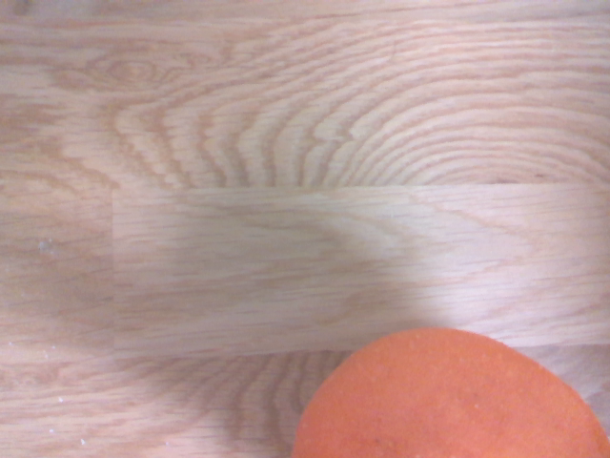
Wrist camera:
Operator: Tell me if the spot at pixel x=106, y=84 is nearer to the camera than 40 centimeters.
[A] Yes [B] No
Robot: A
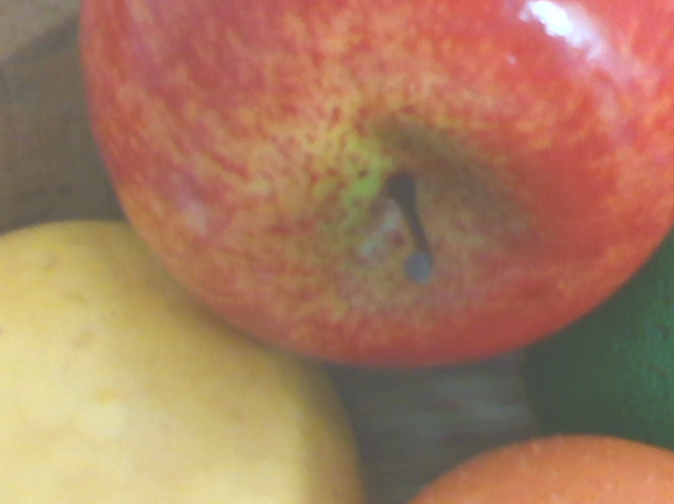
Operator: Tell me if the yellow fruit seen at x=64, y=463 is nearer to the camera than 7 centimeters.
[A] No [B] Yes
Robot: A
